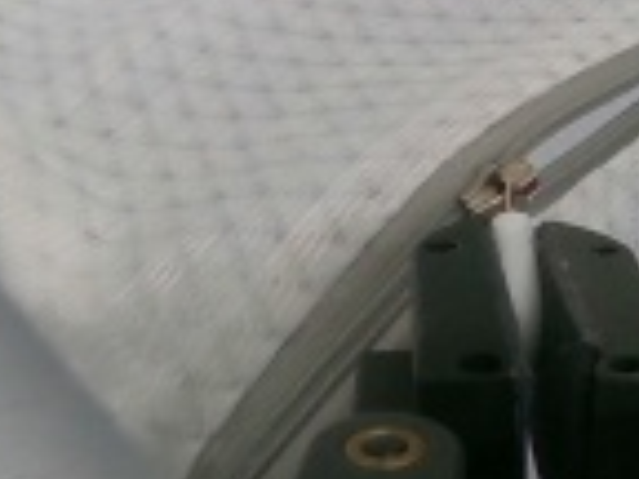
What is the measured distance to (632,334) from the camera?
0.085 metres

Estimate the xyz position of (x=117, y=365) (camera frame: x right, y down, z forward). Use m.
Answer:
(-0.025, 0.016, 0.124)

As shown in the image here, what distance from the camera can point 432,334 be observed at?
0.300 ft

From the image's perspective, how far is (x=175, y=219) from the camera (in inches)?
5.44

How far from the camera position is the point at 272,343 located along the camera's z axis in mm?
128

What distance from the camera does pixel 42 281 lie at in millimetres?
130

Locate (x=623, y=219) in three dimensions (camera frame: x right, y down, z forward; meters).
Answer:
(0.057, -0.004, 0.177)

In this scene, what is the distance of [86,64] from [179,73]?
0.046 feet

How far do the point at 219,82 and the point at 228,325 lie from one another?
0.047 m

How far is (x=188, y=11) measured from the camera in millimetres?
166

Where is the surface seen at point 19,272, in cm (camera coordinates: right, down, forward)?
(-3.8, 0.5, 13.0)

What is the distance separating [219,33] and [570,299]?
91 mm

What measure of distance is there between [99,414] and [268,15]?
7.5 cm

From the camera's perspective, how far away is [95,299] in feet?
0.421

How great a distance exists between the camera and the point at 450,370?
8.5 cm

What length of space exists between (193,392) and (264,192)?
3.3cm

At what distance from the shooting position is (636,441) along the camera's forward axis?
79 mm

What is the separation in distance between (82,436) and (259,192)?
0.042 metres
